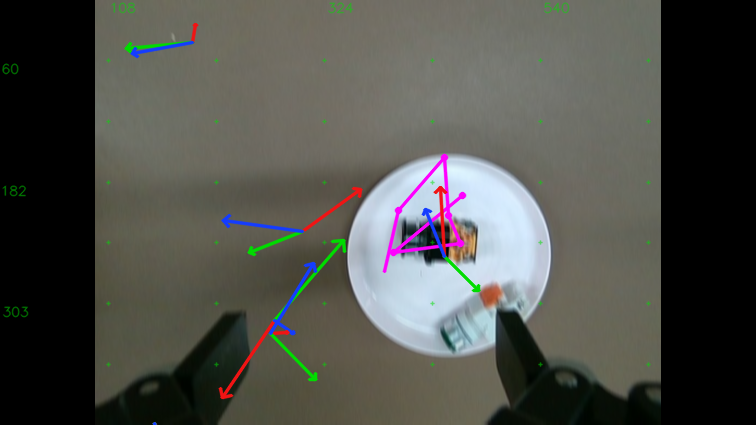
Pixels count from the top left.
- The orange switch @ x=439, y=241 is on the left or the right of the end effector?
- Right.
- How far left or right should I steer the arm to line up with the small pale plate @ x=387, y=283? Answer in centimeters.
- 0.2 centimeters right.
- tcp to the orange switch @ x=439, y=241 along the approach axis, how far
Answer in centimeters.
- 20.2 centimeters.
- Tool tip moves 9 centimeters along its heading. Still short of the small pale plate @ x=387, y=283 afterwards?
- Yes.
